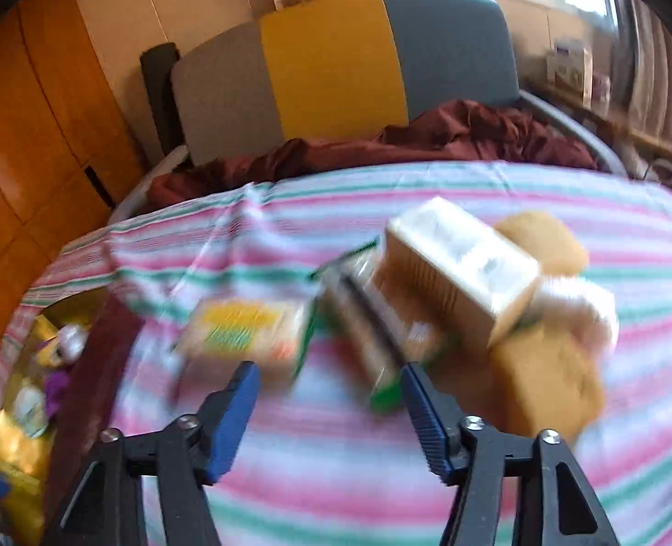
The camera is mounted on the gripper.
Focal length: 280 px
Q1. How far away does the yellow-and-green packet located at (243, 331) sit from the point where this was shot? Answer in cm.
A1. Roughly 17.4 cm from the viewpoint.

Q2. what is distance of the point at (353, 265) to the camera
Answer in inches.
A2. Close to 7.8 in.

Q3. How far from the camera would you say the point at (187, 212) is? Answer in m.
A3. Estimated at 0.375 m.

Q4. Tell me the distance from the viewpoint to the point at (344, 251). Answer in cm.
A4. 24.1 cm from the camera.

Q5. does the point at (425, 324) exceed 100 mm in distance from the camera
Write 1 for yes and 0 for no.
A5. 1

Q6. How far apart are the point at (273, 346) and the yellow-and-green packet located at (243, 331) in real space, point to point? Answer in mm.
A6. Close to 24 mm.

